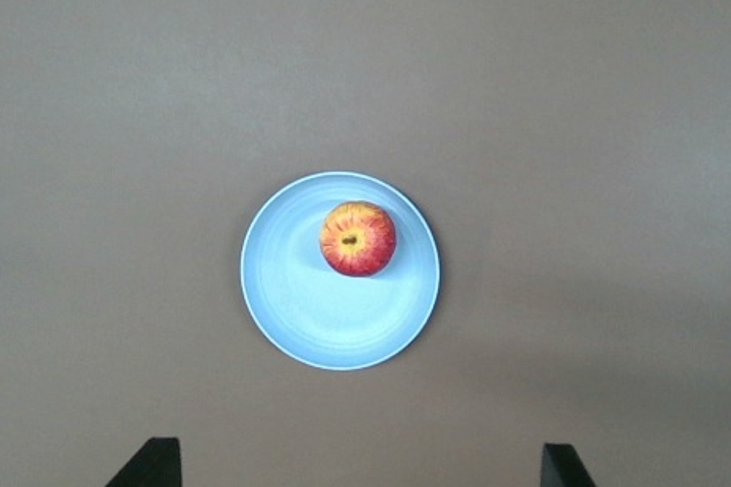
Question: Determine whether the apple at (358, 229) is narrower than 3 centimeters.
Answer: No.

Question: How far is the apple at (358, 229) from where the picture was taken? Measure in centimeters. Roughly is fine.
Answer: 57 centimeters from the camera.

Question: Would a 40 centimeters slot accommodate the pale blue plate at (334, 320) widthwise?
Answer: Yes.

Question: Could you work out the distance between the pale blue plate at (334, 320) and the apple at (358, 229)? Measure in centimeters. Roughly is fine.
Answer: Looks like 12 centimeters.

